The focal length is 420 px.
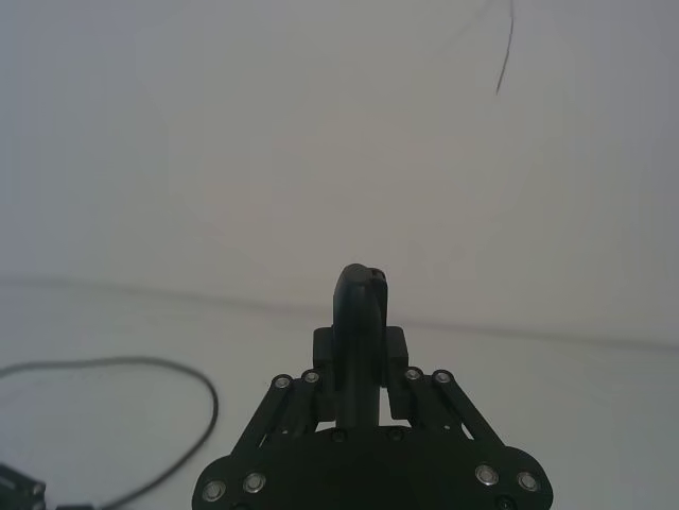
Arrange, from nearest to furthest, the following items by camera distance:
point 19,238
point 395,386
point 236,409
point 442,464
point 442,464
point 395,386
point 236,409
point 19,238

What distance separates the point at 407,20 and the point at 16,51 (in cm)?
42.2

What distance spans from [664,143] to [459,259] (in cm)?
21.6

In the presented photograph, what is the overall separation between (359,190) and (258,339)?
0.615 feet

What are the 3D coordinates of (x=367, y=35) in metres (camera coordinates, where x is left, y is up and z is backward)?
(-0.028, 0.207, -0.391)

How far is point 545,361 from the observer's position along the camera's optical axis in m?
0.38

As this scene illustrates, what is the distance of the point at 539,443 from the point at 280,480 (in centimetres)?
28.5

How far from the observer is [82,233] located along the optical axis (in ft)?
1.75

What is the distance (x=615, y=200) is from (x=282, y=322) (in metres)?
0.35

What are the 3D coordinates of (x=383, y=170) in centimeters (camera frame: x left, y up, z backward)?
(-4.8, 8.9, -44.0)

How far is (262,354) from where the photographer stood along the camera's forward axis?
1.268ft

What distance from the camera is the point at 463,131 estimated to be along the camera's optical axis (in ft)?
1.35

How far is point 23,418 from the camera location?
12.50 inches

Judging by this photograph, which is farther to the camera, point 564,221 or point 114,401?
point 564,221

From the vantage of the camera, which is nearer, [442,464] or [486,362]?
[442,464]

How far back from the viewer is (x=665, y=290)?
1.438 ft

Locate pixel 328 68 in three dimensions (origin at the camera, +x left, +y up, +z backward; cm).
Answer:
(0.9, 18.4, -41.0)

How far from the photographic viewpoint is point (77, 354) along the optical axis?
37.8cm

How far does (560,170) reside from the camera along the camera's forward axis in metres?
0.41

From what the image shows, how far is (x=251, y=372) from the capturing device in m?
0.37

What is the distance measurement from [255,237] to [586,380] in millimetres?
365

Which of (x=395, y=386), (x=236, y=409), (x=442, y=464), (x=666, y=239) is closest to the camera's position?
(x=442, y=464)
